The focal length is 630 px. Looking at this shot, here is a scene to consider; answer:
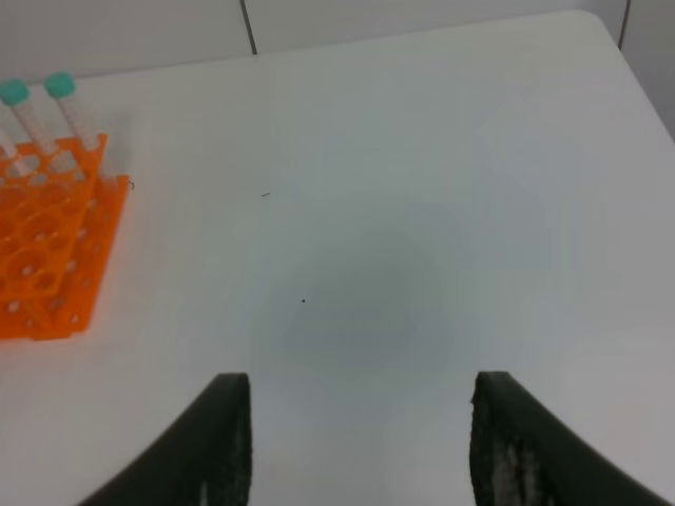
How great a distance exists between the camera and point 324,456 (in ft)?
1.265

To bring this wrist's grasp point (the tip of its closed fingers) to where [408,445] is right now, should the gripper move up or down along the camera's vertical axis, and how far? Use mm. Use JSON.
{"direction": "down", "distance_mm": 82}

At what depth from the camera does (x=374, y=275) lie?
469 mm

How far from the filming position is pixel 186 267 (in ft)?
1.634

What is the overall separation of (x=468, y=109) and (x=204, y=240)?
0.266 m

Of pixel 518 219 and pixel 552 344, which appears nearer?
pixel 552 344

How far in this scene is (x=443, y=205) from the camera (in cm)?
50.7

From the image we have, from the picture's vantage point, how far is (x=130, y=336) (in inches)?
18.18

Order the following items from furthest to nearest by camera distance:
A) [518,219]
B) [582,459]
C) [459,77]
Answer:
[459,77] → [518,219] → [582,459]

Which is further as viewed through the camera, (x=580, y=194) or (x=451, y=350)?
(x=580, y=194)

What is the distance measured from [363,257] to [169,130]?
0.256 m

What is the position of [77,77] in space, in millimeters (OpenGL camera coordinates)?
(-280, 195, -697)

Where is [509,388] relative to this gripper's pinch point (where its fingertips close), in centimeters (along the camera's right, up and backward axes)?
(2.5, 0.8, 1.2)

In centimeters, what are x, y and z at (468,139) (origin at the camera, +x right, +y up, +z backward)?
(11.6, 10.2, -55.2)

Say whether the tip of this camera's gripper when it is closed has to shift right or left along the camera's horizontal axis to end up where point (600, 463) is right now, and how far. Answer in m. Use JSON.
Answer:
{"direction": "right", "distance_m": 0.031}

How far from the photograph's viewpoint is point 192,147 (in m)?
0.593

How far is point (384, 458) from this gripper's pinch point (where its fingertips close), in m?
0.277

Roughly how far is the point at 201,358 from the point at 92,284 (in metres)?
0.112

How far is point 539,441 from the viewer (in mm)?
90

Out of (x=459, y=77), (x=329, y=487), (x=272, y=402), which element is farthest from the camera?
(x=459, y=77)

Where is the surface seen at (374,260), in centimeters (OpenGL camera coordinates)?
(3.0, -0.3, -47.8)

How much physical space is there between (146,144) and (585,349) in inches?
16.70

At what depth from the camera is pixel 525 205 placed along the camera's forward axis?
1.628 ft

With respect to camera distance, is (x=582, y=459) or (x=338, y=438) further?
(x=338, y=438)

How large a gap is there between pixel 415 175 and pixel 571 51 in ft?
0.726

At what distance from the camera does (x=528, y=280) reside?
450mm

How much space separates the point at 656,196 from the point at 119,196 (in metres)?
0.431
